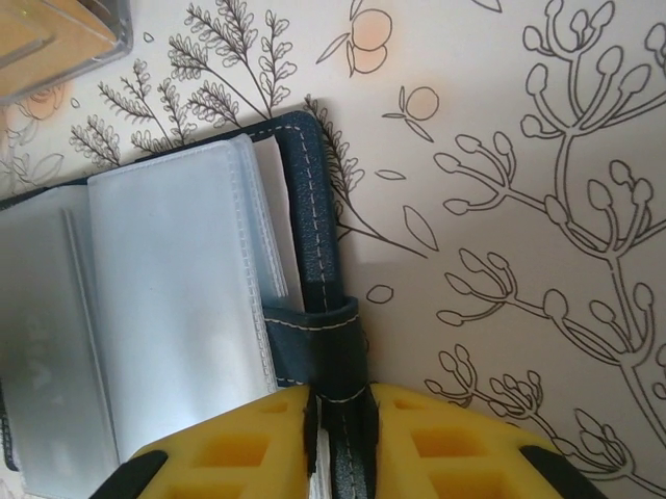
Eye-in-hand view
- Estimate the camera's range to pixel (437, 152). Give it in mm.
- 83 millimeters
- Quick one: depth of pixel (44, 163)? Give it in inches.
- 5.6 inches
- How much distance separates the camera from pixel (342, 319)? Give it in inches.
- 3.3 inches
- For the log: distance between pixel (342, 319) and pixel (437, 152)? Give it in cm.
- 3.9 centimeters
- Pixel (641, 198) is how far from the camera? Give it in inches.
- 2.7 inches
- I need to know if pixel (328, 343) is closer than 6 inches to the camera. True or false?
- True
